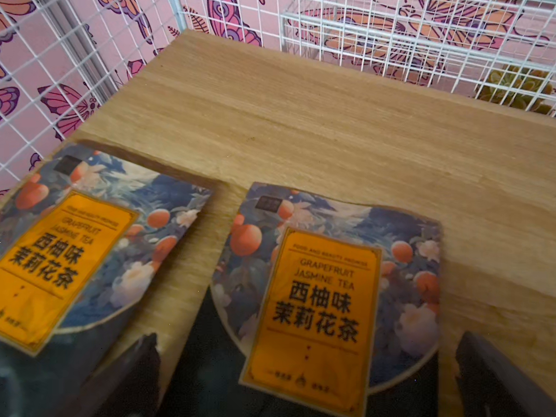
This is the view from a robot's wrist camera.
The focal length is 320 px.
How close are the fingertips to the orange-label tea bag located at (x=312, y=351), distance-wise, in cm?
Estimated at 0.3 centimeters.
